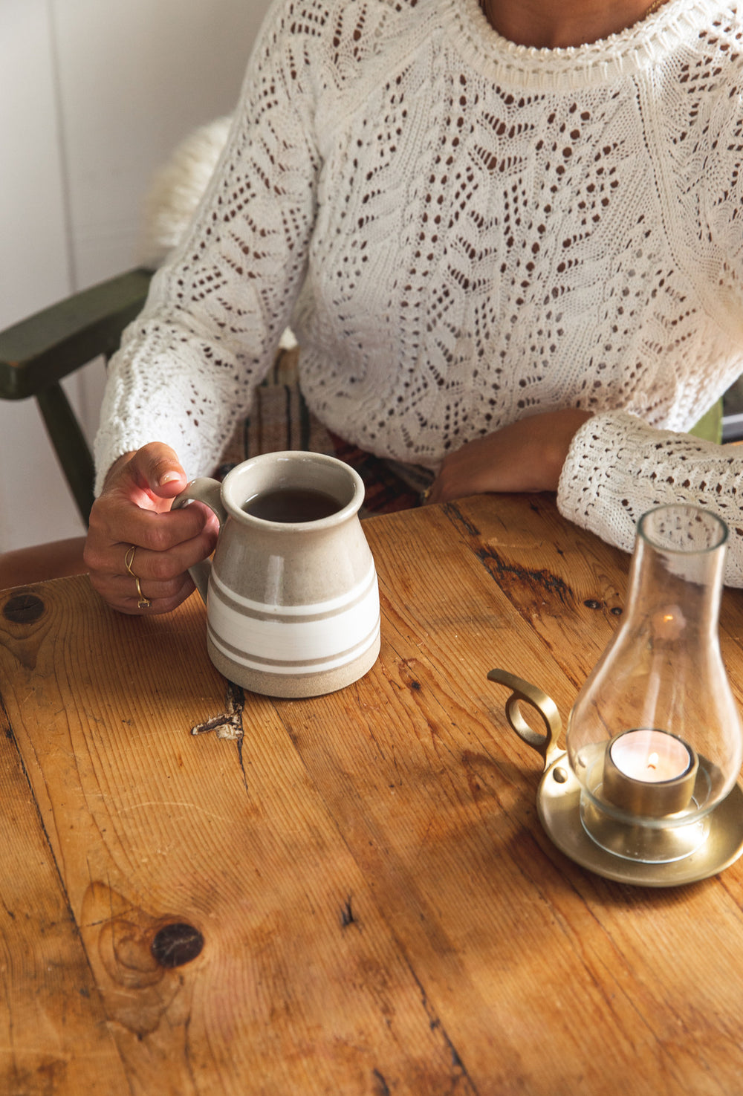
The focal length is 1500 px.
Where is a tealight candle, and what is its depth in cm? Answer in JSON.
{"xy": [649, 772], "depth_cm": 66.9}
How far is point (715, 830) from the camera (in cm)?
68.0
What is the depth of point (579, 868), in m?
0.671
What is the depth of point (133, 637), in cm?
78.9
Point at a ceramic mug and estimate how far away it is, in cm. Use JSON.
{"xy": [290, 574], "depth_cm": 71.1}
